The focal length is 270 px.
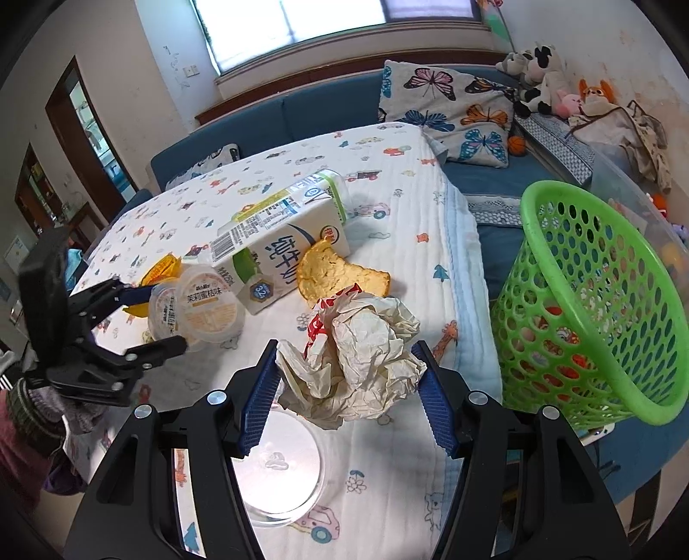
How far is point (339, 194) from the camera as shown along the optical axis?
0.250 m

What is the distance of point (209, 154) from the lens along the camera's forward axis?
4.097 ft

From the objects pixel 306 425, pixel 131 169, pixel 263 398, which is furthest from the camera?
pixel 131 169

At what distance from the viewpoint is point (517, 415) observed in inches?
2.51

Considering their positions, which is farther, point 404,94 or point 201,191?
point 404,94

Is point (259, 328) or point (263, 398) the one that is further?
point (259, 328)

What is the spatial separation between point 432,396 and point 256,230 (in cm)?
16.7

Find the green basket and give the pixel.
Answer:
(603, 302)

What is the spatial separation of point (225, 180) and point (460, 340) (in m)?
0.522

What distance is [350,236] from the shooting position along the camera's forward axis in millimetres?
261

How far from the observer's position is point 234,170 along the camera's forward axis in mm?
511

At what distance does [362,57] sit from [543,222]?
140.8cm

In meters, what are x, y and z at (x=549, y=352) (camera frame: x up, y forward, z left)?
(-0.053, 0.144, -0.146)

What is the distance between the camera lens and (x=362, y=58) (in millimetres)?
1067

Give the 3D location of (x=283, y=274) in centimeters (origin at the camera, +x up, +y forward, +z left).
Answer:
(0.3, 21.5, 5.2)

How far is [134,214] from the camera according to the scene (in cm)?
60.5

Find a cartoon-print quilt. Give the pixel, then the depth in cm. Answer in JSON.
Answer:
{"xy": [388, 207], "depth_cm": 27.8}

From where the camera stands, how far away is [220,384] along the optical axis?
0.185m

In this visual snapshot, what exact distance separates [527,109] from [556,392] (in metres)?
1.169
